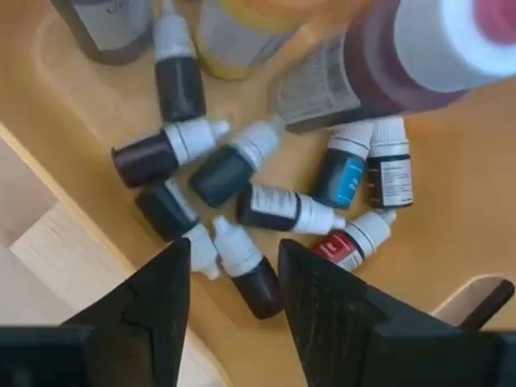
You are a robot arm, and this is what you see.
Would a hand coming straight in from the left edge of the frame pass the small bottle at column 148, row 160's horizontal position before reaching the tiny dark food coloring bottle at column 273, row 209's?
yes

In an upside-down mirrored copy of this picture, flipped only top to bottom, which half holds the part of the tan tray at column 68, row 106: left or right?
left

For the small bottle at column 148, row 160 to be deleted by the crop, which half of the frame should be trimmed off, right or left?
left

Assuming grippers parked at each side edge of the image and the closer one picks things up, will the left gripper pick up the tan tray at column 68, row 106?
yes

